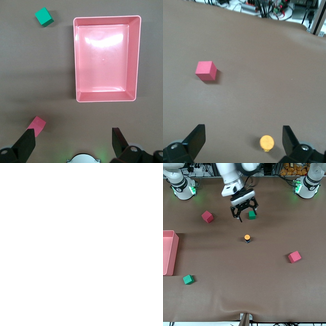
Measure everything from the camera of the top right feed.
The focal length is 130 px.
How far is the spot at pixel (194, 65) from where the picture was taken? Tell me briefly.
Roughly 24.5 in from the viewpoint.

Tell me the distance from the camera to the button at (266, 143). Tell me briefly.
Maybe 13.9 in.

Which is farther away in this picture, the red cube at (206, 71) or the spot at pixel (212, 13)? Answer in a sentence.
The spot at pixel (212, 13) is more distant.

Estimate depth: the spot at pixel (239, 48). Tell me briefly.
24.7 in or so.

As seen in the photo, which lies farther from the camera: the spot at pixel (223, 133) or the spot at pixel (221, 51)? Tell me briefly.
The spot at pixel (221, 51).

